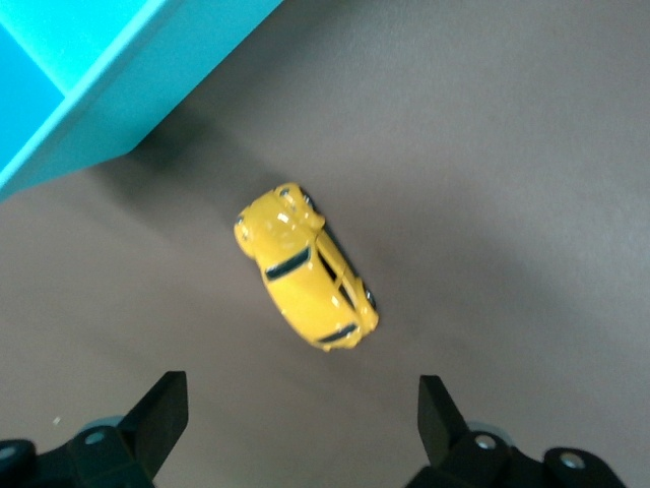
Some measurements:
> Estimate the camera's range to the surface at [190, 169]. [centimeters] Reply in plain English.
23.4 centimeters, roughly.
> Does the surface at [117, 369] appear closer to the camera than the surface at [134, 416] in this picture?
no
> Is the gap between the camera and the surface at [327, 281] smaller than 10 centimeters?
no
> How far does the camera sit from the surface at [470, 76] (centimeters)? Reply in plain English.
Its depth is about 20.1 centimeters.
> Range to the surface at [209, 60] (centimeters)? Reply in plain English.
It's 19.5 centimeters away.
> Need depth of the surface at [86, 292] from the camera. [centimeters] Reply in plain English.
It's 27.0 centimeters away.
